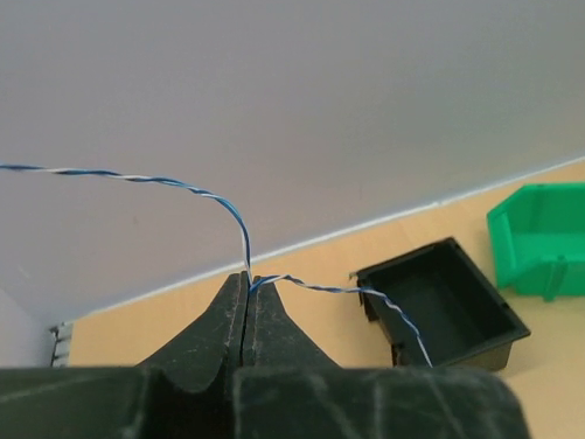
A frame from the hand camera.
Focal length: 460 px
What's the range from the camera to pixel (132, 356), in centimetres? 59.3 centimetres
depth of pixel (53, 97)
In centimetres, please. 45.2 centimetres
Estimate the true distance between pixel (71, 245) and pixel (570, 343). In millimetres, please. 601 millimetres
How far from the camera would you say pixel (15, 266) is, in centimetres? 58.3 centimetres
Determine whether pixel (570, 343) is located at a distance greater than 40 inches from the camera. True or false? False
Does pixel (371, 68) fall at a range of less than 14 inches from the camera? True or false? False
